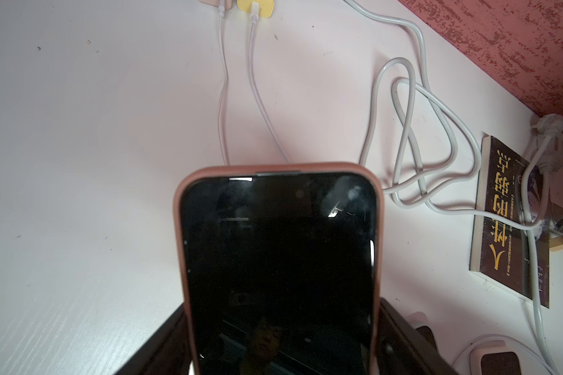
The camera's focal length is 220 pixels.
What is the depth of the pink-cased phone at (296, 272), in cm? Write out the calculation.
True size ≈ 7.3 cm
Endpoints: (180, 272), (380, 272)
Size in pixels = 380 - 180 = 200 px
Distance = focal length · true size / size in pixels = 220 · 7.3 / 200 = 8.0 cm
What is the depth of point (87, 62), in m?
0.210
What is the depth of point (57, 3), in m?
0.212
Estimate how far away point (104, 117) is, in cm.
20.6
